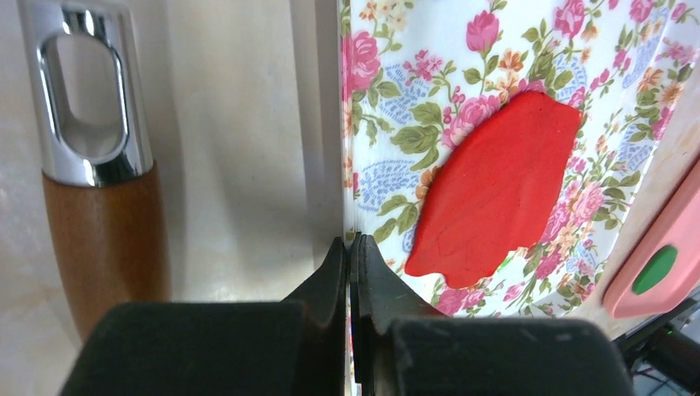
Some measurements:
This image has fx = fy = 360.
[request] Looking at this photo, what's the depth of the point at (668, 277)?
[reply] The camera is 40.8 cm from the point at (668, 277).
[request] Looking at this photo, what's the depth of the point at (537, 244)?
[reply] The camera is 22.5 cm from the point at (537, 244).
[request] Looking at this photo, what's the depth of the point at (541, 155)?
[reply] The camera is 17.8 cm from the point at (541, 155).
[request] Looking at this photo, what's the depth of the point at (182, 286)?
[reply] The camera is 12.7 cm from the point at (182, 286).
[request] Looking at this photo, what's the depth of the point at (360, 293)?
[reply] The camera is 8.8 cm from the point at (360, 293).
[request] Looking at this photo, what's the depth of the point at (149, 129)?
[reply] The camera is 10.0 cm from the point at (149, 129).
